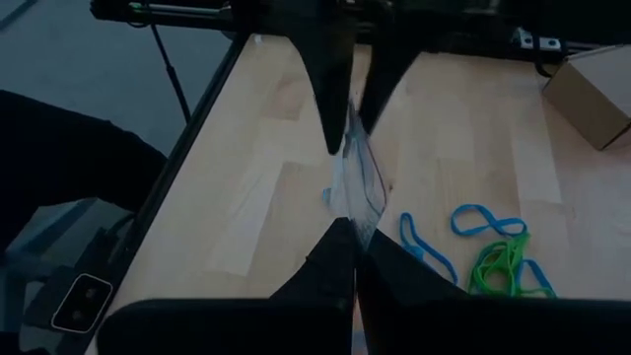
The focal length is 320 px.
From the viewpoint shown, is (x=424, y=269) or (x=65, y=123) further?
(x=65, y=123)

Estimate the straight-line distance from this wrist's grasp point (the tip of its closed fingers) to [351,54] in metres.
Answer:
0.104

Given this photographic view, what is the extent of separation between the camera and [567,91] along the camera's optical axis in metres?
0.379

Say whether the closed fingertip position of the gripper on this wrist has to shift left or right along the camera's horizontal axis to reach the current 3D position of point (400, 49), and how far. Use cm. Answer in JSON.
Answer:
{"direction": "right", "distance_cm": 2.4}

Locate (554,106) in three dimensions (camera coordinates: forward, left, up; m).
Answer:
(0.401, -0.298, 0.091)

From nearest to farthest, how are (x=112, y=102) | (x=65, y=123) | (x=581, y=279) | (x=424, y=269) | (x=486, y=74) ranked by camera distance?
1. (x=424, y=269)
2. (x=581, y=279)
3. (x=486, y=74)
4. (x=65, y=123)
5. (x=112, y=102)

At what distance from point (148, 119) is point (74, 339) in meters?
1.270

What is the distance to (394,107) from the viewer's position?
41.2 centimetres

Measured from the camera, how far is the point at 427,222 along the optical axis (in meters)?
0.327

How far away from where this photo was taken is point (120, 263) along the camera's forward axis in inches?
12.23

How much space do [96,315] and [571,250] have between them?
44.1 cm

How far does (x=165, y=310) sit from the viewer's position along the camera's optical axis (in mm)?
36

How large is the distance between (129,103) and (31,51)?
794mm

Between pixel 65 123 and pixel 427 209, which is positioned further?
pixel 65 123

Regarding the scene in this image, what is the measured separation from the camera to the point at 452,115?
401 mm

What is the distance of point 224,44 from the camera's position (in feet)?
1.684

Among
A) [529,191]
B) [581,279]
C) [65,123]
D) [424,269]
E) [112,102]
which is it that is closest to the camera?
[424,269]

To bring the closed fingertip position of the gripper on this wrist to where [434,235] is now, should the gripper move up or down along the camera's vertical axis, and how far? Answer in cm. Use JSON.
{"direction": "down", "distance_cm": 3.8}

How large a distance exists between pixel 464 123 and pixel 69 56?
2.009 m

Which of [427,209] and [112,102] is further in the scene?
[112,102]

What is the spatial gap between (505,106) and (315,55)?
1.157ft

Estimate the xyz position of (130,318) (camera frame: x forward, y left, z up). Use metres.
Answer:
(0.036, 0.021, -0.016)

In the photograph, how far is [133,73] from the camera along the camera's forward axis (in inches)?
60.46

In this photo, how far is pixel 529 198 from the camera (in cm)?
33.6

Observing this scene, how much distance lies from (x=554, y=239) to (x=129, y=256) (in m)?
0.422

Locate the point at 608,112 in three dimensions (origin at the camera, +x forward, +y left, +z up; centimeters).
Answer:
(34.0, -31.2, 7.1)

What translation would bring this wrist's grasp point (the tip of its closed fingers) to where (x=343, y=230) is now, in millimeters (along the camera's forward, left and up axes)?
(-16, 3, 4)
